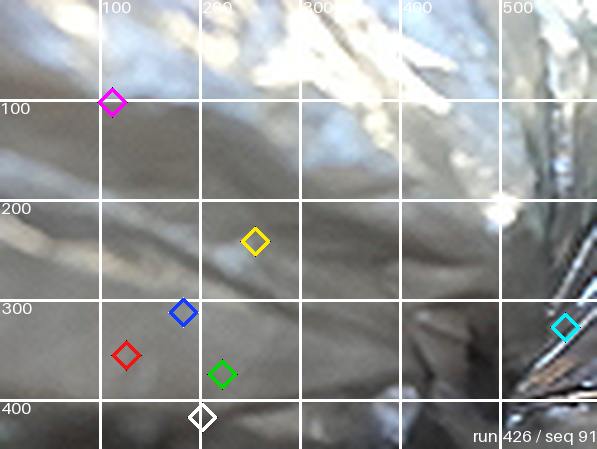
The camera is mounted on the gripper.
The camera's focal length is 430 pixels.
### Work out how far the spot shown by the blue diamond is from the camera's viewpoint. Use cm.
Roughly 6.5 centimetres

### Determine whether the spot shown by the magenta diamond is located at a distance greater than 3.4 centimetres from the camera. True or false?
True

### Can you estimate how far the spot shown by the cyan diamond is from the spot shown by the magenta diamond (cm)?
Roughly 14.9 centimetres

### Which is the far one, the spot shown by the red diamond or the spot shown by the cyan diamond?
The spot shown by the cyan diamond

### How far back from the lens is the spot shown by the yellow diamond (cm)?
Roughly 7.1 centimetres

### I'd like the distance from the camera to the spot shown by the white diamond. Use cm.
Roughly 6.8 centimetres

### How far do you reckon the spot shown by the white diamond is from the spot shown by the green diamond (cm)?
Roughly 0.7 centimetres

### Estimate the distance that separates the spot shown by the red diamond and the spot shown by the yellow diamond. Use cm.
Roughly 2.5 centimetres

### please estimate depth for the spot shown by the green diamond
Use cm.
Roughly 6.9 centimetres

